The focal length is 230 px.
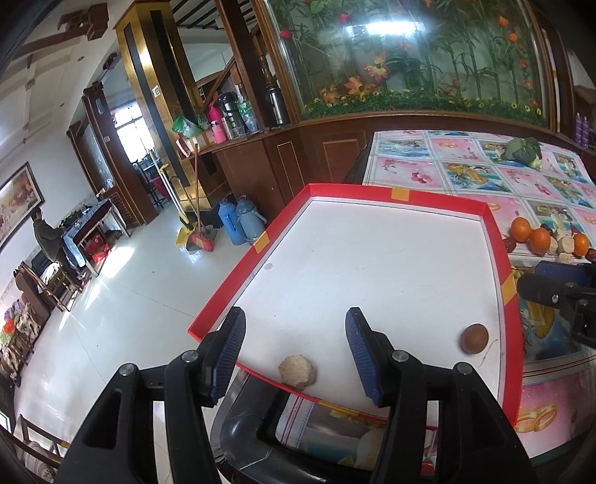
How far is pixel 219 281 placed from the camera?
152.0 centimetres

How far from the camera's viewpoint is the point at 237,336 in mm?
104

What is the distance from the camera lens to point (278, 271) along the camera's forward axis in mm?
243

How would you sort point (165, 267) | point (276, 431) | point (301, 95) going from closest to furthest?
1. point (276, 431)
2. point (301, 95)
3. point (165, 267)

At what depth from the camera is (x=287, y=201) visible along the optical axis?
63.36 inches

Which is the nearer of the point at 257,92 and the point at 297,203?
the point at 297,203

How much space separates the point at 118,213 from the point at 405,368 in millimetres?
3958

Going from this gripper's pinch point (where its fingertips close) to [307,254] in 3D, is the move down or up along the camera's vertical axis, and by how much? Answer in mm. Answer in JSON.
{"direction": "up", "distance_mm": 32}

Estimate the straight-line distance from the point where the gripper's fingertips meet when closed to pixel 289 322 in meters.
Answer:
0.068

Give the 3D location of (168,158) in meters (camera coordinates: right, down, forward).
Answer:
(-1.170, -0.867, 1.761)

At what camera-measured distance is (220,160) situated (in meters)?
1.524

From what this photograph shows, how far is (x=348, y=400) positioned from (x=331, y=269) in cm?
13.0

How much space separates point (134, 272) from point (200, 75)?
4.432 m

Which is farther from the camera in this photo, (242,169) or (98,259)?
(98,259)

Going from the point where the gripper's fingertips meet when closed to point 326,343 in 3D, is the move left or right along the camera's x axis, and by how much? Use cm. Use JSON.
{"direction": "right", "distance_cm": 2.5}

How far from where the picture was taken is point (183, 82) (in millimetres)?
1445

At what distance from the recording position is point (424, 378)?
2.37 inches

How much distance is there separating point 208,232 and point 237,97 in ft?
3.883

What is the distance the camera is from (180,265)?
1.836 metres

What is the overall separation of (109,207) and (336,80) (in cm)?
341.2

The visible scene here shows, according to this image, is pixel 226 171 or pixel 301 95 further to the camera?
pixel 226 171

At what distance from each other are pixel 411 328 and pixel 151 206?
3846mm

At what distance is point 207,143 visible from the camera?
5.264 ft

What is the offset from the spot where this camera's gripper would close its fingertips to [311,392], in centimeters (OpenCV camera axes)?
(1.1, 6.6, 1.2)

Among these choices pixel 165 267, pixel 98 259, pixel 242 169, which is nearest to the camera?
pixel 242 169

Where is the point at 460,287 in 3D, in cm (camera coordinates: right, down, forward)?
(15.6, 3.3, 17.5)

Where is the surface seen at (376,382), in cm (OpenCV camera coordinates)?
(2.8, 4.5, 6.7)
